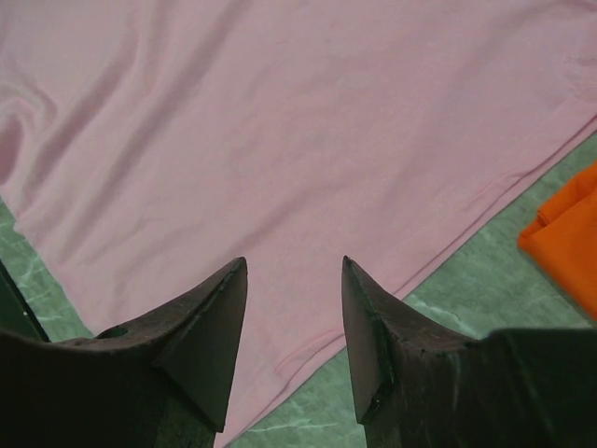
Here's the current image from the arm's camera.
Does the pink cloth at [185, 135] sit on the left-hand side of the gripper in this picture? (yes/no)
yes
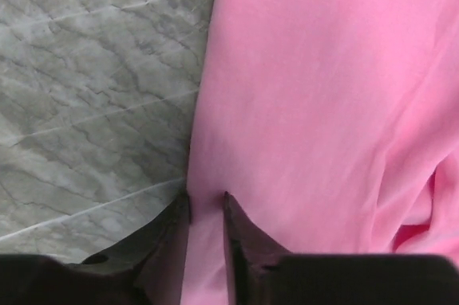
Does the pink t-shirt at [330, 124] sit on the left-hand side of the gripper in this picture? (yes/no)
no
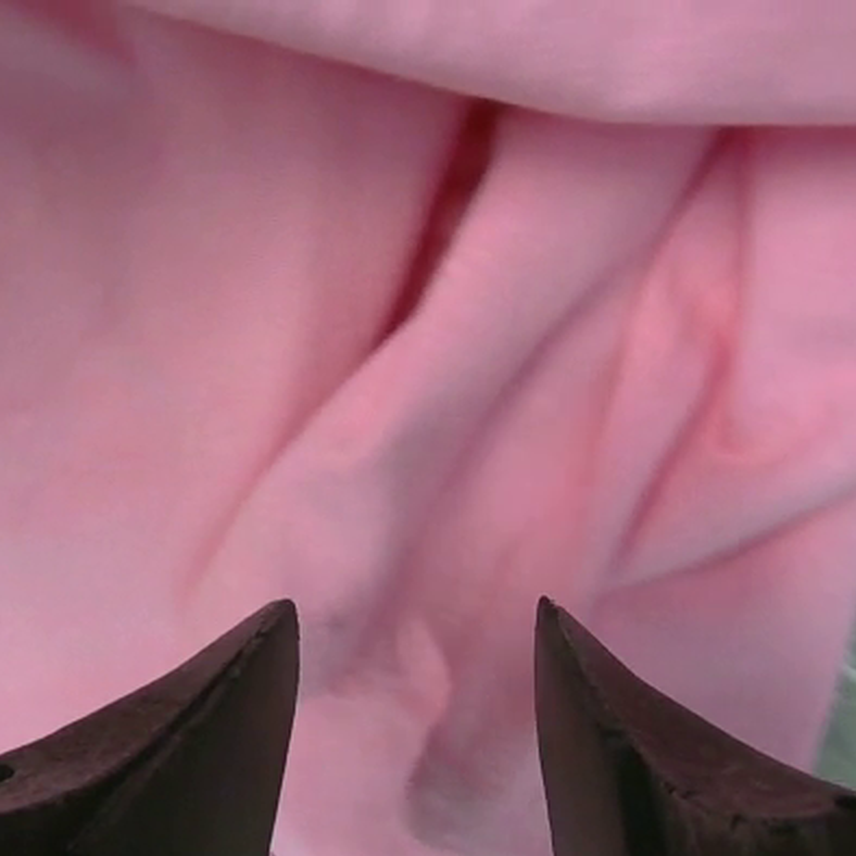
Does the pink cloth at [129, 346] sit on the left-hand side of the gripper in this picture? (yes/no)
yes
